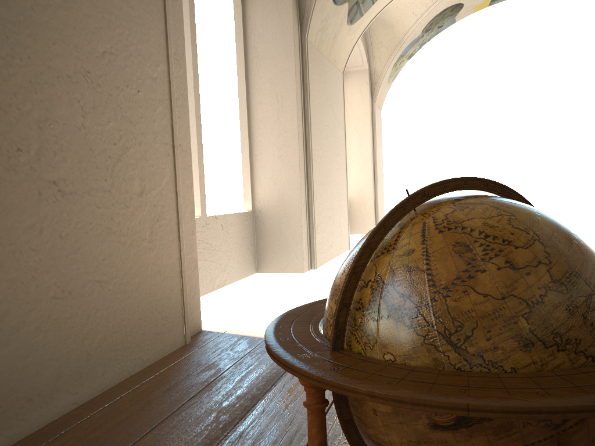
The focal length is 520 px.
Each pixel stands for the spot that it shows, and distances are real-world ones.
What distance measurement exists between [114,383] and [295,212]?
5.54 m

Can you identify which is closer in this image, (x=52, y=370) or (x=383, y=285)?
(x=383, y=285)

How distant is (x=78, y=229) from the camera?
3.63 meters

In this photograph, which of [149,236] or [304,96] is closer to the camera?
[149,236]

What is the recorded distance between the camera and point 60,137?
3.49 m

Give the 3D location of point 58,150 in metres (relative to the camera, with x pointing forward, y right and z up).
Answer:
(3.47, -1.61, 0.56)

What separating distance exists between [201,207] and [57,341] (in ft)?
13.7

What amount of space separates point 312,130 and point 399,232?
8283 millimetres

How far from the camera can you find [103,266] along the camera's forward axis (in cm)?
389

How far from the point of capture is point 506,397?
1.04 meters

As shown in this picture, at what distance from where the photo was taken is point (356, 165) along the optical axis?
1664cm

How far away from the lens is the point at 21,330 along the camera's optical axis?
3.15 m

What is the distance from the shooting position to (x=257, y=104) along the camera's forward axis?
30.1 feet

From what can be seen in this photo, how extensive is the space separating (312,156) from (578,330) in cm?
840

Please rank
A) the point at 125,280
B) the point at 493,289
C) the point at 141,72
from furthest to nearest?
the point at 141,72 → the point at 125,280 → the point at 493,289

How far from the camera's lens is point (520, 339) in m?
1.19

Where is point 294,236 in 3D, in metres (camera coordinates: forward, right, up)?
(9.16, -0.05, -0.06)

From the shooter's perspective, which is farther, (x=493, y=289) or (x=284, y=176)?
(x=284, y=176)

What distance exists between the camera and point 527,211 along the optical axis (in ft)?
4.72

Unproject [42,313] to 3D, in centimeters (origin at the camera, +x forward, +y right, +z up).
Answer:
(331, -164, -51)

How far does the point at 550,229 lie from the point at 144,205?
3.63 m

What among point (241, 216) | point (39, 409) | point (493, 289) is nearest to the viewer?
point (493, 289)

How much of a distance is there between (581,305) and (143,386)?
11.2 ft
